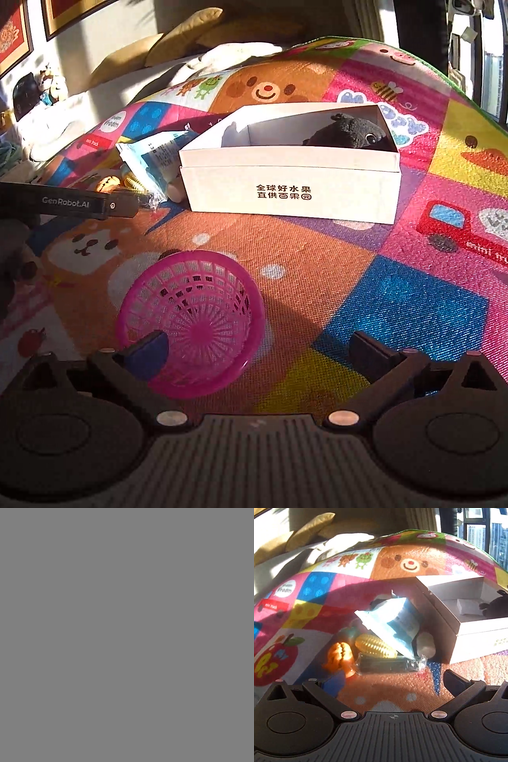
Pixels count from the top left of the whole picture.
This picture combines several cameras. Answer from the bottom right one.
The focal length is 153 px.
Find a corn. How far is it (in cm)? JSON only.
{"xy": [374, 645], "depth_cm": 20.4}
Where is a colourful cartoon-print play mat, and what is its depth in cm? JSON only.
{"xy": [485, 672], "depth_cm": 18.5}
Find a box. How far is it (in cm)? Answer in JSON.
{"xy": [485, 625], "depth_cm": 17.2}
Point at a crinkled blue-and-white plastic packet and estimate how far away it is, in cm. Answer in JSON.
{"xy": [393, 623], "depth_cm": 20.0}
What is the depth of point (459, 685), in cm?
10.4
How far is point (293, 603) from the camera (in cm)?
35.9
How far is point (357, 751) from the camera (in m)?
0.039
